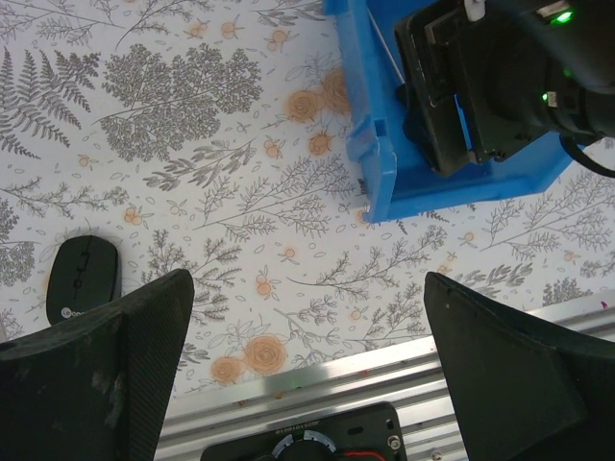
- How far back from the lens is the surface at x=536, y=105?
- Somewhere near 7.1 inches.
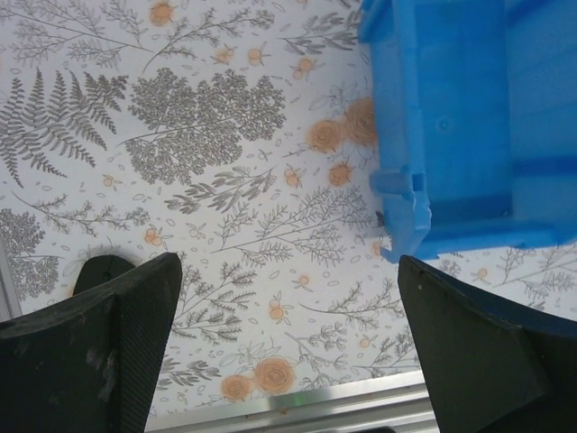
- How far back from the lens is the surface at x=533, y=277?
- Somewhere near 13.8 inches.
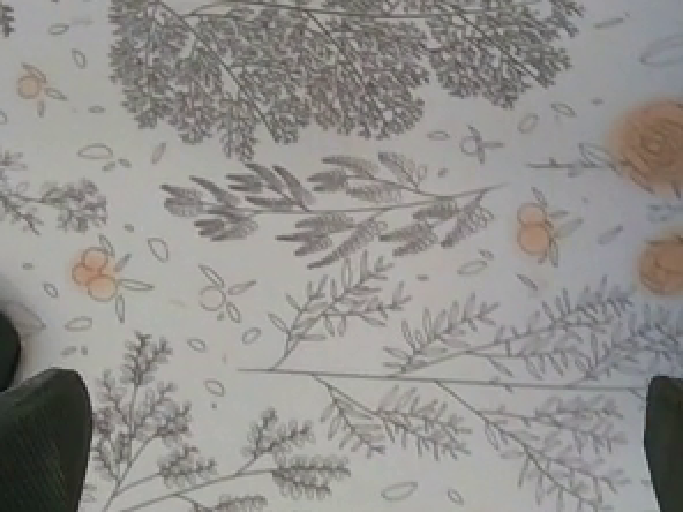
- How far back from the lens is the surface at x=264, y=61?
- Somewhere near 11.9 inches.
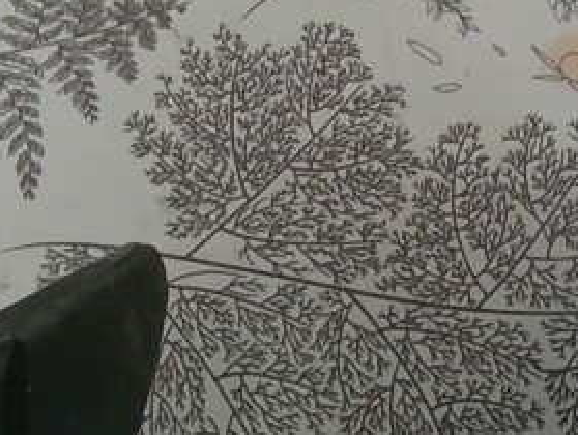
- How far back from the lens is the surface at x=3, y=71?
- Somewhere near 7.6 inches.
